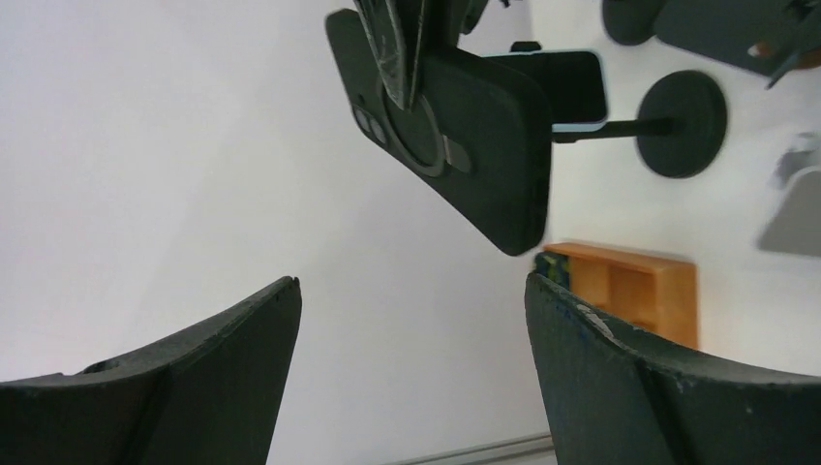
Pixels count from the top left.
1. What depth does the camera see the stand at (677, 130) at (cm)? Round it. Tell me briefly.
The depth is 43 cm.
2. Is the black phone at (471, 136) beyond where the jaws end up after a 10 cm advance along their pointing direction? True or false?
False.
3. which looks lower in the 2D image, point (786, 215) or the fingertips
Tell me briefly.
The fingertips are lower in the 2D image.
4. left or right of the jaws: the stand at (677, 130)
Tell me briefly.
The stand at (677, 130)? right.
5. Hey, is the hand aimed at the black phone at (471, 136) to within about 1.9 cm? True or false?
False.
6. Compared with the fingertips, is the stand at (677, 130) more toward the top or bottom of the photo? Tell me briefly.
The stand at (677, 130) is closer to the top edge than the fingertips.
